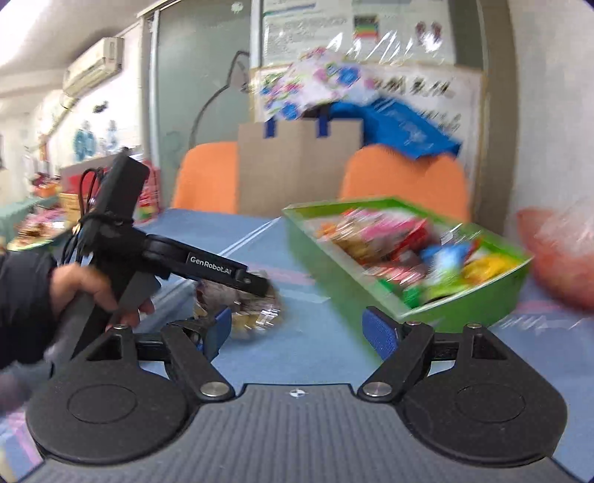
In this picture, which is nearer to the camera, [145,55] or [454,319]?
[454,319]

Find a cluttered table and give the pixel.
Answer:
[33,222]

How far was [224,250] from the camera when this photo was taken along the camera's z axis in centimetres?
43.1

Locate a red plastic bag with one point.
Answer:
(560, 253)

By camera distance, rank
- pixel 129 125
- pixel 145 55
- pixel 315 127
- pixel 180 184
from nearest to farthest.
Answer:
pixel 315 127
pixel 180 184
pixel 145 55
pixel 129 125

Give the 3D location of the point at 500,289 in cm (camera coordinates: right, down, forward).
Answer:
(19.2, 4.5, 21.2)

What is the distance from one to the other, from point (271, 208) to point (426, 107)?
26.67 inches

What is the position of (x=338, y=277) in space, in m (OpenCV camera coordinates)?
(0.036, 0.032, 0.258)

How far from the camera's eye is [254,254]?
1.368 feet

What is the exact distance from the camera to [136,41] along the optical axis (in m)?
1.206

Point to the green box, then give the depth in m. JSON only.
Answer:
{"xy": [334, 275], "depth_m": 0.265}

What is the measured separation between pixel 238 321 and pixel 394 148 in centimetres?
61.2

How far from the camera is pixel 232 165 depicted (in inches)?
39.03

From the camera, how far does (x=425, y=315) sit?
0.580 ft

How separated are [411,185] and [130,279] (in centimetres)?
66.9

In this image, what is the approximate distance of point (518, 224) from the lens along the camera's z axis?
0.994 ft

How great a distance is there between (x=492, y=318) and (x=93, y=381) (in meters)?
0.316

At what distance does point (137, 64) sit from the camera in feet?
4.152

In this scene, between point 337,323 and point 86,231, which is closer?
point 86,231

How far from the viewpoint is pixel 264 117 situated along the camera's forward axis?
103.9 cm

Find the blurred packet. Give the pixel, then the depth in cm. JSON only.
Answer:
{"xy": [248, 308], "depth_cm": 24.6}
